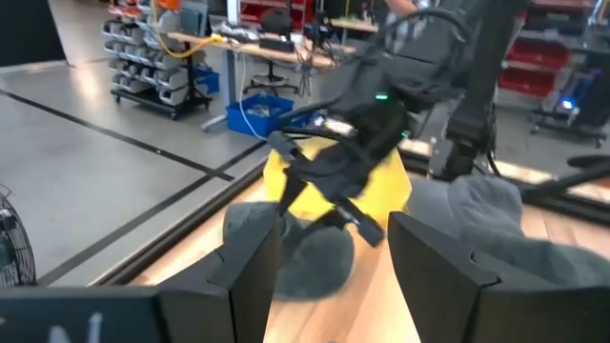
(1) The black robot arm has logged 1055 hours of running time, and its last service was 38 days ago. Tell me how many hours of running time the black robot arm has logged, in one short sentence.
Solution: The black robot arm has logged 1055 hours of running time.
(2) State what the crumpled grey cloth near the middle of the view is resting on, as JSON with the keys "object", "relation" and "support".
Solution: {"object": "crumpled grey cloth", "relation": "on", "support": "light wooden tabletop"}
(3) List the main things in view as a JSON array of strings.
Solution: ["black robot arm with a gripper", "dark gripper fingers at the bottom edge", "grey cloths", "yellow object", "light wooden tabletop", "blue bin on the floor", "rack of grey bins", "workbench", "part of a fan", "red shelving or bins in the background", "grey floor with dark lines"]
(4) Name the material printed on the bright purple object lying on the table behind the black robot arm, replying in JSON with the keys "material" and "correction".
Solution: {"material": null, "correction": "The object behind the black robot arm is yellow, not purple, and no printed material name can be seen on it."}
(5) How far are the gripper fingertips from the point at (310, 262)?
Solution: approx. 31.8 cm
